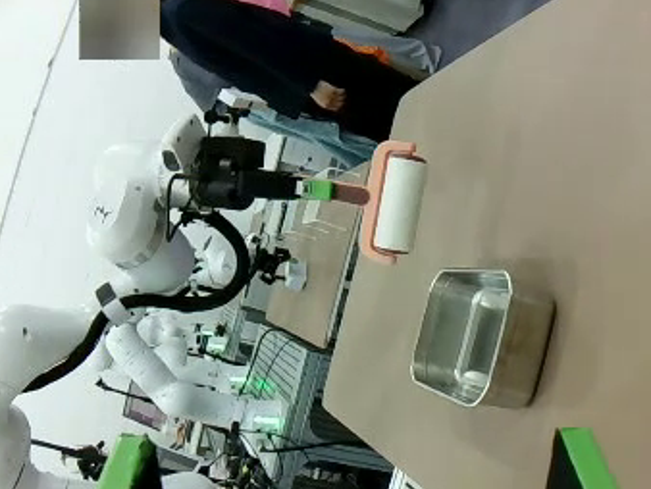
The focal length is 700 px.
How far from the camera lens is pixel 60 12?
12.595ft

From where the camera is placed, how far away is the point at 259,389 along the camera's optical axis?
2581 millimetres

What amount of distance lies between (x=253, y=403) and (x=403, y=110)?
1.26 metres

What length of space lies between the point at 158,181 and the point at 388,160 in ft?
0.94

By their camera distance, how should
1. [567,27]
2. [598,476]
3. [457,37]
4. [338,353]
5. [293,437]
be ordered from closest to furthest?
1. [598,476]
2. [567,27]
3. [338,353]
4. [293,437]
5. [457,37]

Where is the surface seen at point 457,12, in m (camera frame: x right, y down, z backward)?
(0.713, -1.280, -3.664)

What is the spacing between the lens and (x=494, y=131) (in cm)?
84.1

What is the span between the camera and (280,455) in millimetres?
2071

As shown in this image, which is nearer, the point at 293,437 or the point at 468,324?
the point at 468,324

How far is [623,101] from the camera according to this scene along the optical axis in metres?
0.59

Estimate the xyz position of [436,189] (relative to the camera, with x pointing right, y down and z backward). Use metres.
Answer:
(0.155, -0.078, -0.976)

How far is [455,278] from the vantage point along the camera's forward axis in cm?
72.2

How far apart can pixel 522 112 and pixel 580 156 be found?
0.533 feet

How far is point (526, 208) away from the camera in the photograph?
2.330 feet

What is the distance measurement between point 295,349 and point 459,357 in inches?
62.28

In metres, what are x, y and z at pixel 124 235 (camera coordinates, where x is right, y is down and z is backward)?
(-0.239, -0.011, -0.810)

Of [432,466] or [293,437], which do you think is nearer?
[432,466]

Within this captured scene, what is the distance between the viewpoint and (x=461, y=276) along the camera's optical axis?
2.327 feet

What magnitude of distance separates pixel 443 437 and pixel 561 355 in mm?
216

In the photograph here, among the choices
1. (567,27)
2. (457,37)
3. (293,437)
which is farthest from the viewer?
(457,37)

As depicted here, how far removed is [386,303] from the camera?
1041 mm

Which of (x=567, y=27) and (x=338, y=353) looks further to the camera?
(x=338, y=353)

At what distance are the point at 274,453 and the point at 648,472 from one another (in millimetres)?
1758
